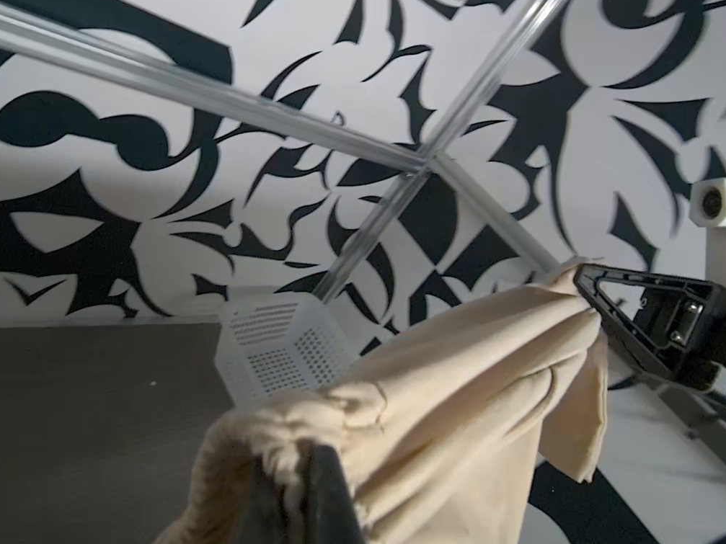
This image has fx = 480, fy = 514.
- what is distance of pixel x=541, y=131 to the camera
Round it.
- Pixel x=541, y=131 lies at roughly 81 cm from the camera.
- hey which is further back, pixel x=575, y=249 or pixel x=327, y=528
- Of pixel x=575, y=249 and pixel x=327, y=528, the one sitting further away is pixel x=575, y=249.
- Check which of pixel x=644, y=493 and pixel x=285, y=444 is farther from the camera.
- For pixel x=644, y=493 versus pixel x=285, y=444, the deeper object is pixel x=644, y=493.
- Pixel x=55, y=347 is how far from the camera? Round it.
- The estimated depth of pixel x=55, y=347 from the camera is 67 cm.
